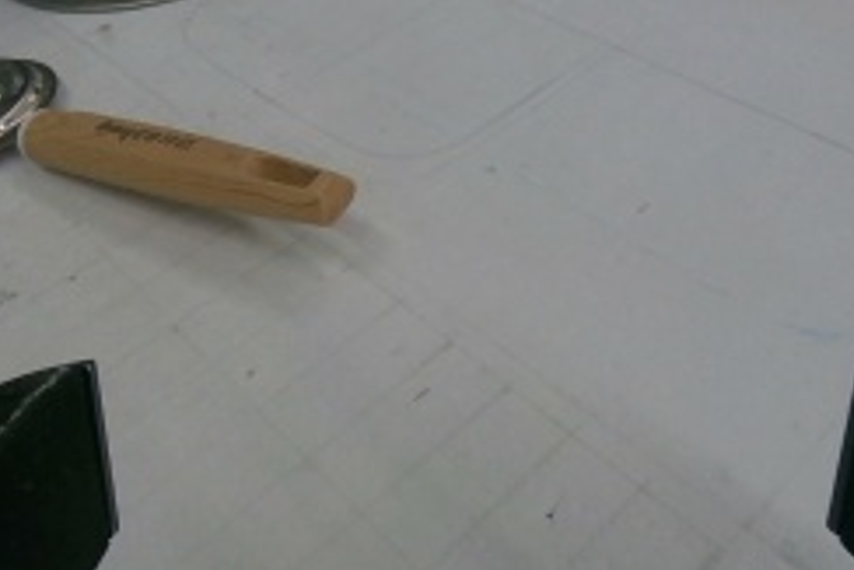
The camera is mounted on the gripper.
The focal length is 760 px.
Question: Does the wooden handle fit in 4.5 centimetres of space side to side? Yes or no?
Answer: yes

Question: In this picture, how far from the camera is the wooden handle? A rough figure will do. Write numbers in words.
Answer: twenty-two centimetres

